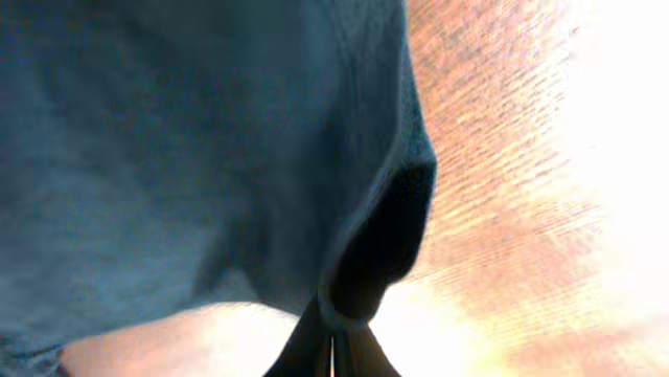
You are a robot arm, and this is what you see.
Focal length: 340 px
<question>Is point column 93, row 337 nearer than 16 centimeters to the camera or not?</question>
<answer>No.</answer>
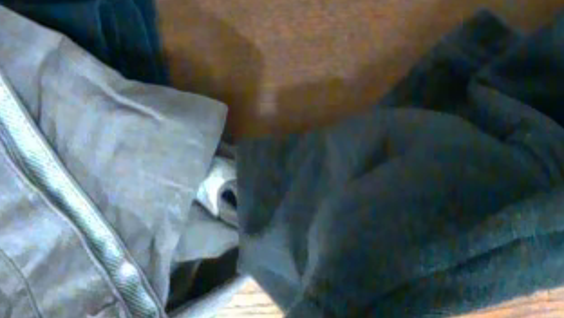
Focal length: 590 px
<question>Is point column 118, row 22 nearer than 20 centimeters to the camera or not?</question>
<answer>No.</answer>
